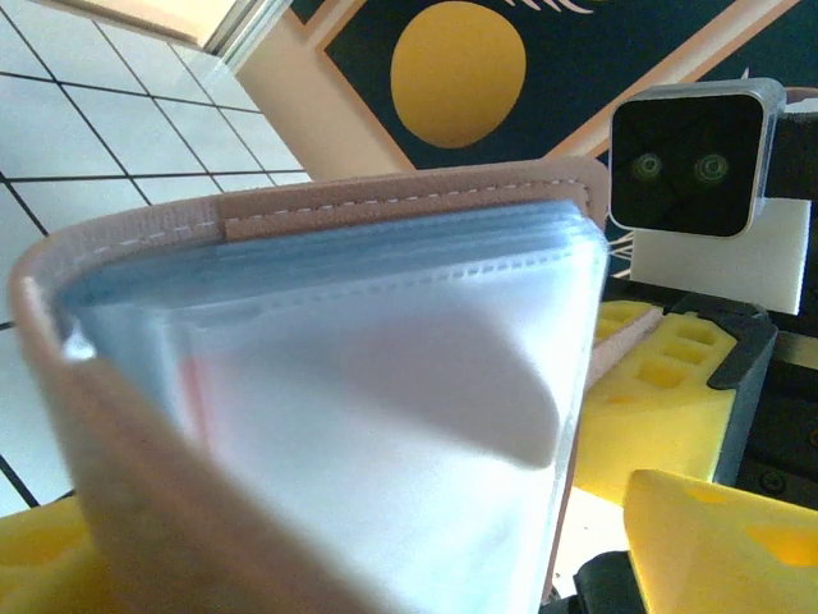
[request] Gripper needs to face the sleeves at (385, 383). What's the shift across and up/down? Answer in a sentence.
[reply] To center the sleeves at (385, 383) on the tool axis, the gripper moves 0.4 cm left and 3.2 cm up.
